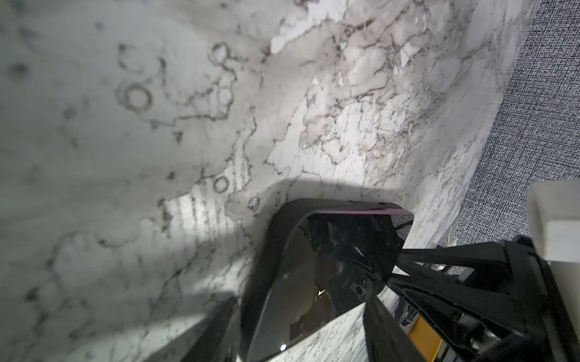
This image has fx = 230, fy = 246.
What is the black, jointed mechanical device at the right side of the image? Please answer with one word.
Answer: Gripper
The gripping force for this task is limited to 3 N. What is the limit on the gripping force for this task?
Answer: The gripping force is limited to 3 N.
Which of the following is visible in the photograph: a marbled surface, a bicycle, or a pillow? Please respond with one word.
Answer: Surface
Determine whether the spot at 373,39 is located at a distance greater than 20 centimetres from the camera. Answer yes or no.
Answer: No.
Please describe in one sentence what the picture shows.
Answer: A dark gripper is positioned at a glossy black rectangular object with rounded corners, which rests on a white and grey marbled surface.
